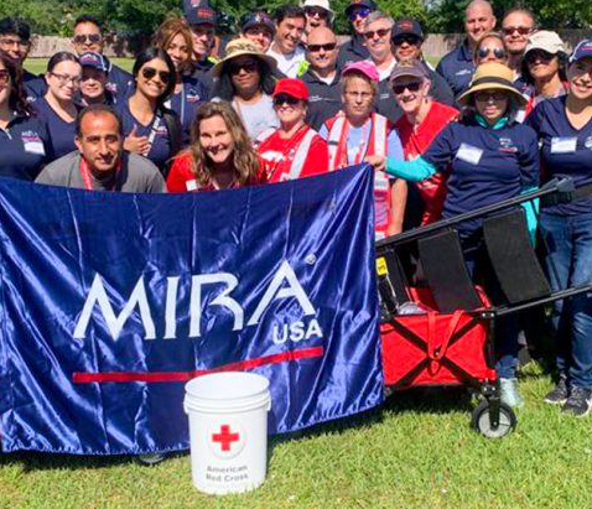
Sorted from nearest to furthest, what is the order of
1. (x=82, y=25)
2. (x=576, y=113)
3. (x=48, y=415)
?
(x=48, y=415) < (x=576, y=113) < (x=82, y=25)

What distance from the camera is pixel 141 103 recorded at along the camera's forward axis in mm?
5965

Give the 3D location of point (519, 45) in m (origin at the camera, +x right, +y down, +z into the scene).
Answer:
(1.83, -1.71, 6.74)

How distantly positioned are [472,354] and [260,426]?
142 cm

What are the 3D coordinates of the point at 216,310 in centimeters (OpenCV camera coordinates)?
(-44, 30, 456)

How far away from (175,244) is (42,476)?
4.80ft

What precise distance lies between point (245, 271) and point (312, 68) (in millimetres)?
2939

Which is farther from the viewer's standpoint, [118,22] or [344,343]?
[118,22]

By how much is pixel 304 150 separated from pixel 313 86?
165 cm

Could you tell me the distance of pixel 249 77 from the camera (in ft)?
19.7

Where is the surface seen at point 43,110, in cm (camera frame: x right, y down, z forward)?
(-175, -100, 579)

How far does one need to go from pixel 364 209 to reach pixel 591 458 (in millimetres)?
1911

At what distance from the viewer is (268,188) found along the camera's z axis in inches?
183

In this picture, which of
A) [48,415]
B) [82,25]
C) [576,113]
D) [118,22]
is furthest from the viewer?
[118,22]

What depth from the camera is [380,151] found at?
553cm

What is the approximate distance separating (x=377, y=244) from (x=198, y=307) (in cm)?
110

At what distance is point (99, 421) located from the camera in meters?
4.49

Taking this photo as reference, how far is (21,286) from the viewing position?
171 inches

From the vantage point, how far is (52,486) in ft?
14.8

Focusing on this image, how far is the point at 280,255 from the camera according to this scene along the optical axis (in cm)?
468

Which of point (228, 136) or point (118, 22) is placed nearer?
point (228, 136)

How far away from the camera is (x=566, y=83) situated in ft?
19.2
